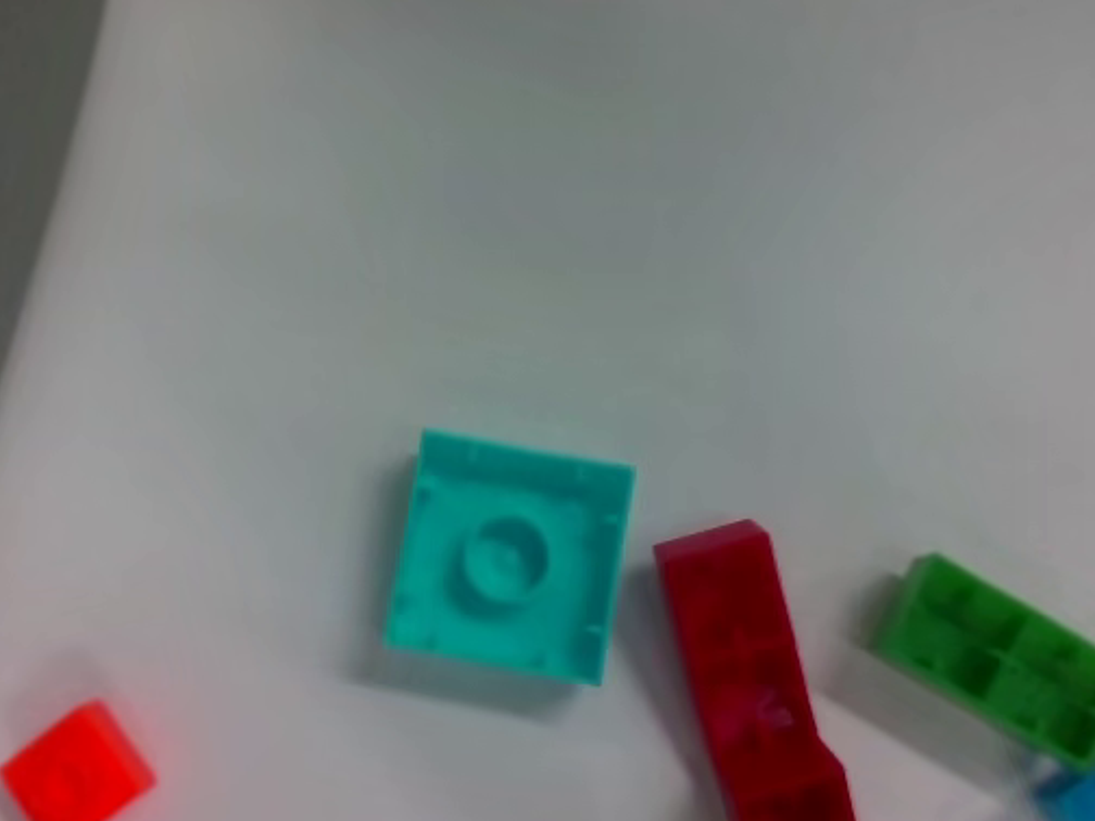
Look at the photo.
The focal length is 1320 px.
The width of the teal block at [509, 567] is 1.2 inches.
